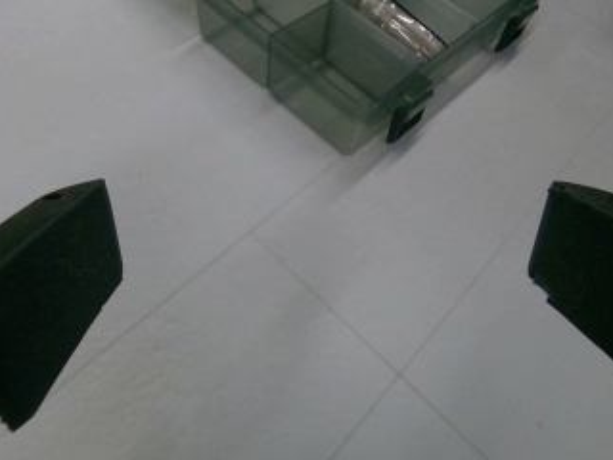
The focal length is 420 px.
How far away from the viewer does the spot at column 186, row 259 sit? 189 millimeters
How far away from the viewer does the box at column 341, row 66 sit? 251 millimeters
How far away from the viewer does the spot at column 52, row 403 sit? 156 millimeters
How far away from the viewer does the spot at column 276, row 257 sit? 195 millimeters
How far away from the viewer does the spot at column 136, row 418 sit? 157 millimeters
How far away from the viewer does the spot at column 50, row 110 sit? 219 millimeters
